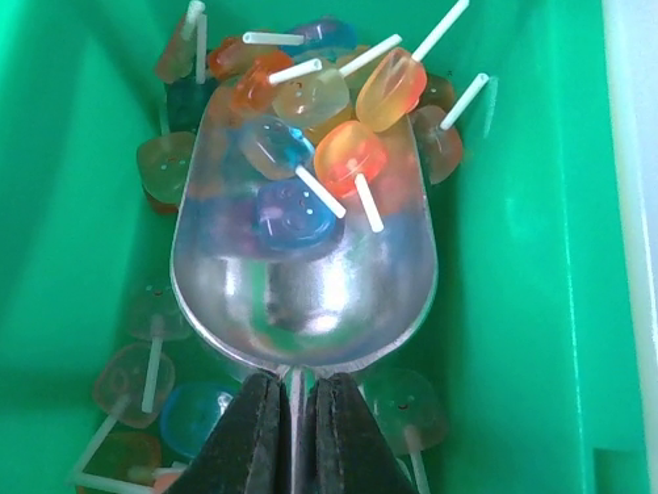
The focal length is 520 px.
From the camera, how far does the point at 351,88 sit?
0.467ft

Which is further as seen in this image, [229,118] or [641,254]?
[229,118]

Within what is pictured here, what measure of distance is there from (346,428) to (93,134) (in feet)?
0.320

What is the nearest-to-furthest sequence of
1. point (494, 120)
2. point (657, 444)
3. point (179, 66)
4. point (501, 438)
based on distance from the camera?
point (657, 444) < point (501, 438) < point (494, 120) < point (179, 66)

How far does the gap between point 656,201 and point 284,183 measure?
79mm

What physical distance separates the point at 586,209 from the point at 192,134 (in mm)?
113

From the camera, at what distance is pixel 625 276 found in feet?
0.264

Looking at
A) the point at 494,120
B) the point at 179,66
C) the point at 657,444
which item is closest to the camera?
the point at 657,444

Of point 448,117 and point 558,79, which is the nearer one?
point 558,79

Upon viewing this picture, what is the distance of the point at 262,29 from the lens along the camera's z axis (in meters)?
0.149

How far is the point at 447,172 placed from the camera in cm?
15.1

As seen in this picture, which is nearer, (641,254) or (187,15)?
(641,254)

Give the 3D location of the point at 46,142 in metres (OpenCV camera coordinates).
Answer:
(-0.061, -0.023, 0.106)

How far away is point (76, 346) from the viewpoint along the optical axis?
0.128 metres

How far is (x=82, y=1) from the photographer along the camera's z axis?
0.370ft

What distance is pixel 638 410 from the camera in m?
0.075

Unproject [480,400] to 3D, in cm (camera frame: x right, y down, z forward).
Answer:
(3.3, 3.4, 11.8)

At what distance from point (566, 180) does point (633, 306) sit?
0.070 ft

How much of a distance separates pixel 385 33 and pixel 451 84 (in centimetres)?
2.7

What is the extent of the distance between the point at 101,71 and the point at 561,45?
10.6 cm

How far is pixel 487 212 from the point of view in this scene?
12.3cm

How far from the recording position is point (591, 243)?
8.2 cm

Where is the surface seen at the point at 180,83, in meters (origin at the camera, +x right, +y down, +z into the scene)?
(-0.047, -0.052, 0.158)
